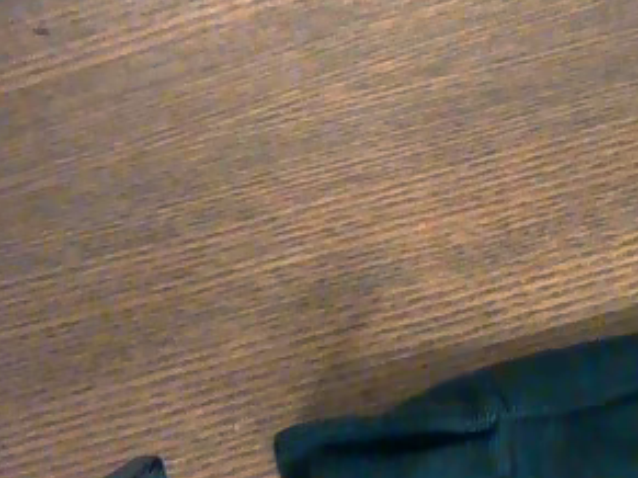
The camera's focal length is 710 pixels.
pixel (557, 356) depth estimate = 16.2cm
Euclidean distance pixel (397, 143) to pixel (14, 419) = 11.6cm
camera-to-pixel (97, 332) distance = 19.2cm
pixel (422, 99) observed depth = 18.7cm
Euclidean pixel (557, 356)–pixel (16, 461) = 13.2cm
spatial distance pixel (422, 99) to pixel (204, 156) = 5.9cm
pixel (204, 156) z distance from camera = 19.7cm
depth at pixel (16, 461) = 18.8cm
